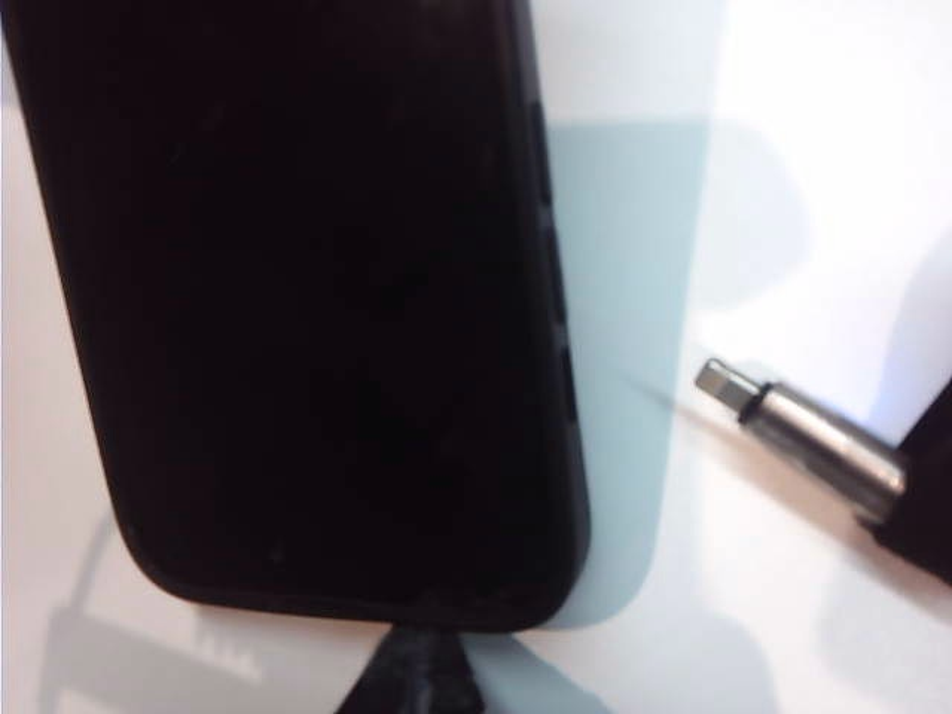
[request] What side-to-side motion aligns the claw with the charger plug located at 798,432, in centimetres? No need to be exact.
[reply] right by 5 cm
